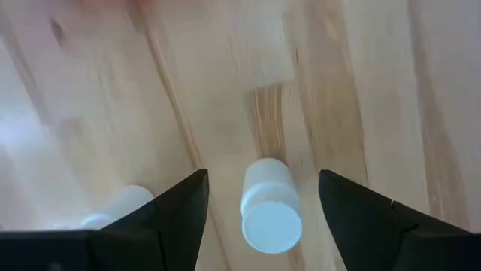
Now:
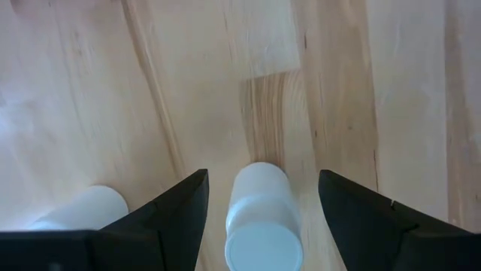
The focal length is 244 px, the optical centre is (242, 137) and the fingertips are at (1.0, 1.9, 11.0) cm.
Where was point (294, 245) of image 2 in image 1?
[296, 221]
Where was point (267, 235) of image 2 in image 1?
[274, 214]
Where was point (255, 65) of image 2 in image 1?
[257, 78]
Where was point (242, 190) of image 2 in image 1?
[252, 180]
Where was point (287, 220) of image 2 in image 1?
[289, 201]
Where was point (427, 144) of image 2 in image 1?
[405, 136]
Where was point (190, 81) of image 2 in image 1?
[204, 95]
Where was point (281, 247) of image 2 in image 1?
[285, 223]
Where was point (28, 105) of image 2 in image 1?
[72, 122]
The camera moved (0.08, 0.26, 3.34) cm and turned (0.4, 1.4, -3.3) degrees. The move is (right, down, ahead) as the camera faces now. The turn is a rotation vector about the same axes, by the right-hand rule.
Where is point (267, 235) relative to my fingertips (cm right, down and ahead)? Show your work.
In image 1: (274, 214)
Lens distortion: small
Without the rotation = (274, 214) rotated by (-0.4, -1.4, 3.3) degrees = (263, 217)
Disparity in y = 217 - 235 = -18 px
Pixels from centre = 217 - 137 = 80 px
Depth = (focal length · move down - pixels from centre · move ahead) / disparity = (244 · 0.26 - 80 · 3.34) / (-18) = (63.44 - 267.2) / (-18) = -203.76 / (-18) = 11.3 cm
Right of the camera = (x - centre x) · depth / focal length = (267 - 242) · 11.3 / 244 = 1.2 cm
Down from the camera = (y - centre y) · depth / focal length = (235 - 137) · 11.3 / 244 = 4.5 cm
From the fingertips = (right, down, depth) - fingertips = (1.2, 4.5, 11.3) - (1.0, 1.9, 11.0) = (0.2, 2.6, 0.3) cm
Would closing now pinch that exact spot? no
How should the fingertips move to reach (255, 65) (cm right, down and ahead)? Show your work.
In image 1: (257, 78)
Lens distortion: small
Without the rotation = (257, 78) rotated by (-0.4, -1.4, 3.3) degrees = (254, 81)
Disparity in y = 81 - 65 = 16 px
Pixels from centre = 81 - 137 = -56 px
Depth = (focal length · move down - pixels from centre · move ahead) / disparity = (244 · 0.26 - (-56) · 3.34) / 16 = (63.44 - (-187.04)) / 16 = 250.48 / 16 = 15.7 cm
Right of the camera = (x - centre x) · depth / focal length = (255 - 242) · 15.7 / 244 = 0.8 cm
Down from the camera = (y - centre y) · depth / focal length = (65 - 137) · 15.7 / 244 = -4.6 cm
From the fingertips = (right, down, depth) - fingertips = (0.8, -4.6, 15.7) - (1.0, 1.9, 11.0) = (-0.2, -6.5, 4.7) cm
Would closing now pinch that exact spot? no
